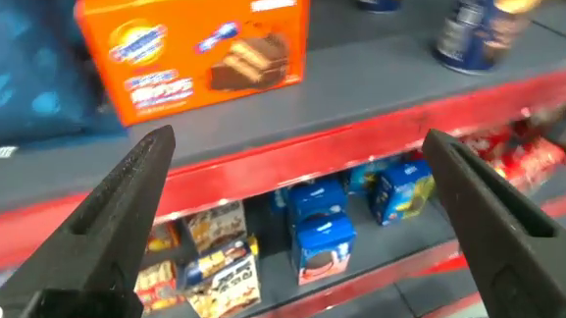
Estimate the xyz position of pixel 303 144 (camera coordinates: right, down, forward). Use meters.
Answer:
(0.019, -0.013, 0.285)

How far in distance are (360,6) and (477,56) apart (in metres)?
0.189

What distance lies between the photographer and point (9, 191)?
228mm

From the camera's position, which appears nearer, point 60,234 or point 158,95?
point 60,234

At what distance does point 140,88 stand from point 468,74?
0.335 m

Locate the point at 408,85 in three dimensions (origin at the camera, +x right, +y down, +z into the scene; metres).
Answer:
(0.131, -0.076, 0.336)

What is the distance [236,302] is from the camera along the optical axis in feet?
1.688

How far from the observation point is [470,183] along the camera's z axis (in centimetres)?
9.5

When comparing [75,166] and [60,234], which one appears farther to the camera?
[75,166]

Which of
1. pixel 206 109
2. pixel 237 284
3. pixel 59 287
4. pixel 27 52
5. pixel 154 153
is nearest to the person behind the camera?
pixel 59 287

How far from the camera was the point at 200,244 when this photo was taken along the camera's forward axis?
0.585 meters

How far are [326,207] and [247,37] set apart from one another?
1.193 feet

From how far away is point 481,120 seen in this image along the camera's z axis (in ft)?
1.180

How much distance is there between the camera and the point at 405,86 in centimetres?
33.5

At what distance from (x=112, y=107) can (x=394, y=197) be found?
50.5cm

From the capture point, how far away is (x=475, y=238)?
0.093 m

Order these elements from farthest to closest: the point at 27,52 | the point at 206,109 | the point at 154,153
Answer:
the point at 206,109 → the point at 27,52 → the point at 154,153

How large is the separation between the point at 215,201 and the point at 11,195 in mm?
148

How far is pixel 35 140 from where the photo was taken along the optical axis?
251 millimetres

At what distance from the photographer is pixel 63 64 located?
0.786ft

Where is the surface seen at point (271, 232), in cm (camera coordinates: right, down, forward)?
(-2.2, 14.4, 63.3)

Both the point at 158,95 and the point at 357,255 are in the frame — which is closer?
the point at 158,95

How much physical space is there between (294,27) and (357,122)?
104 mm
